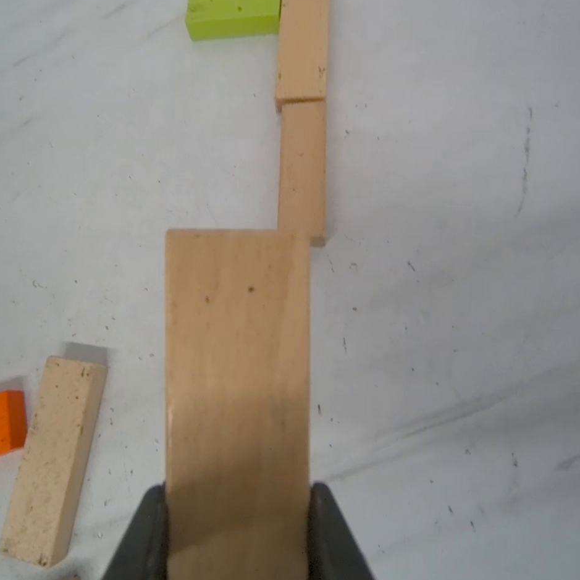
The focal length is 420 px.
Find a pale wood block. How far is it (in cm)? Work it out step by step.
Position in the image: (236, 276)
Edge pixels: (167, 436), (308, 436)
Size in pixels = 308 - 167 = 141 px
Real size ≈ 2.9 cm
Distance = focal length · real size / size in pixels = 420 · 2.9 / 141 = 8.6 cm
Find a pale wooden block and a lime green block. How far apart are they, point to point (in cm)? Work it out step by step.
Pale wooden block: at (42, 510), depth ≈ 19.9 cm
Lime green block: at (231, 8), depth ≈ 26.0 cm
Difference across the image ≈ 27.5 cm
Depth difference = 26.0 - 19.9 = 6.1 cm
Total distance = √(difference across the image² + depth difference²) = √(27.5² + 6.1²) = 28.2 cm
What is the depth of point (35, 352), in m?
0.239
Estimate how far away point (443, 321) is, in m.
0.200
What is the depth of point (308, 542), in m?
0.083
